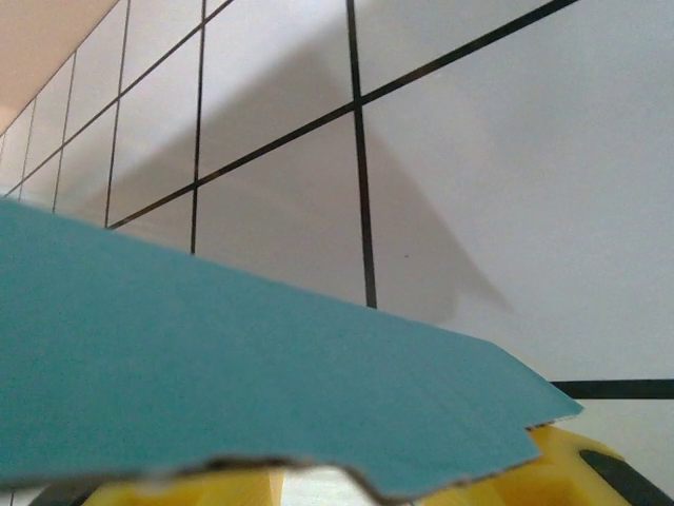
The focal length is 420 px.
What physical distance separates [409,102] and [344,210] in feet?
0.14

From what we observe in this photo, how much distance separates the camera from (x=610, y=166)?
0.10m

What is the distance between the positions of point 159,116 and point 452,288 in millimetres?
213

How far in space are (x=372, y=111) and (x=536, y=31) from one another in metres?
0.06

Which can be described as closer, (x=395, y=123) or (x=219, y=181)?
(x=395, y=123)

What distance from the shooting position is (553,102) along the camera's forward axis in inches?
4.28

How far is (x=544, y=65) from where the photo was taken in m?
0.11

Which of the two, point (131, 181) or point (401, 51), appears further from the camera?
point (131, 181)

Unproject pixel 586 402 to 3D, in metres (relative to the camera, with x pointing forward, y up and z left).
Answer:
(0.093, -0.032, -0.056)

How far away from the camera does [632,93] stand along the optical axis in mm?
98

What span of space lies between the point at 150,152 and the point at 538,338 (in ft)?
0.77

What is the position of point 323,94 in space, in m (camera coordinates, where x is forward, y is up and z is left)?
(0.163, 0.064, 0.005)

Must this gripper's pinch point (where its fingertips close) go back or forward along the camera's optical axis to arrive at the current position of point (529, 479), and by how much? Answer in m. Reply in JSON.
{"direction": "back", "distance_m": 0.036}

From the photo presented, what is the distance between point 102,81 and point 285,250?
0.26 meters

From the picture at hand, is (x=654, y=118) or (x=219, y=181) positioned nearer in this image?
(x=654, y=118)

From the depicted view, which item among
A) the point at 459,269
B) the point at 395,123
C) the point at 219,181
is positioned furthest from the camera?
the point at 219,181

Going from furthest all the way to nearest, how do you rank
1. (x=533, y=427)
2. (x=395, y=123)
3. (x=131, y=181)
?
(x=131, y=181) → (x=395, y=123) → (x=533, y=427)

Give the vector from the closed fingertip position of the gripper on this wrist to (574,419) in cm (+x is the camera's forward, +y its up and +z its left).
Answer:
(0.0, -0.2, -5.2)

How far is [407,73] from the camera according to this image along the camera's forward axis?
14.0 centimetres

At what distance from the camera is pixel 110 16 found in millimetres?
334

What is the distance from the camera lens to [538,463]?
6.1 cm

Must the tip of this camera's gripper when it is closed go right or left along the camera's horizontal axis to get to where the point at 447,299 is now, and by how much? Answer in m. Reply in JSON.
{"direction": "right", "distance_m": 0.029}

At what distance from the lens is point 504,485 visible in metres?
0.06

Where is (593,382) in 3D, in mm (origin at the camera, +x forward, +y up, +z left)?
(92, -28, -58)

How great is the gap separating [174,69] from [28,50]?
23.8 cm

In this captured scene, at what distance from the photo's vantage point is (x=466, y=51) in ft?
0.42

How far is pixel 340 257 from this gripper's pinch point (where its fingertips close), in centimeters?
6.1
